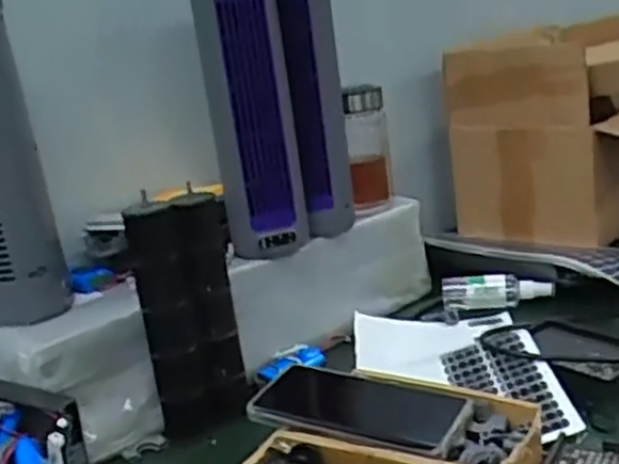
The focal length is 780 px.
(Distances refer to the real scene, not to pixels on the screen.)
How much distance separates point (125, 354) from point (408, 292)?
1.260ft

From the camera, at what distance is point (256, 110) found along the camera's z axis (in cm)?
78.5

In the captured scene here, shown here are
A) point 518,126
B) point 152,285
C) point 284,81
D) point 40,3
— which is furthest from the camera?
point 518,126

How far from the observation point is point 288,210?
2.689ft

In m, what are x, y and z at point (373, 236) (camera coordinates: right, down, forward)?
(0.077, 0.005, 0.945)

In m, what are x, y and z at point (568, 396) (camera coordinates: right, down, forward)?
(0.230, 0.146, 0.682)

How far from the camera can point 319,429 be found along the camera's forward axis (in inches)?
22.51

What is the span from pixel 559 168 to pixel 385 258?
389mm

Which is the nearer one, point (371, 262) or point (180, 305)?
point (180, 305)

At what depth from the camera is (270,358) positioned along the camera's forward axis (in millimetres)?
810

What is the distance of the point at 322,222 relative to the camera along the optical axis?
878mm

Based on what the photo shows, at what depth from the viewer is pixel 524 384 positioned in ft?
2.35

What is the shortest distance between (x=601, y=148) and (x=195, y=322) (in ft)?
2.38

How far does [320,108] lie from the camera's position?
0.81 m

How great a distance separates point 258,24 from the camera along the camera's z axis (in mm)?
761

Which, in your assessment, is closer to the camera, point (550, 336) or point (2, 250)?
point (2, 250)

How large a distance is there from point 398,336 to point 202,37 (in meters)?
0.39

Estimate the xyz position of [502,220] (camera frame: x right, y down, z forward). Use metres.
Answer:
(0.317, -0.019, 1.271)

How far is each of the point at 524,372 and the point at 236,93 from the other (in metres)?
0.39

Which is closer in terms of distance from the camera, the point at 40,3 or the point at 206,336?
the point at 206,336

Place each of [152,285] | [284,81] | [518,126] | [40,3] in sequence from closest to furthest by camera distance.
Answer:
[152,285]
[284,81]
[40,3]
[518,126]

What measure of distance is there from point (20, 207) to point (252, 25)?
272 mm

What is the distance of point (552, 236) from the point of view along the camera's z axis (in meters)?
1.31
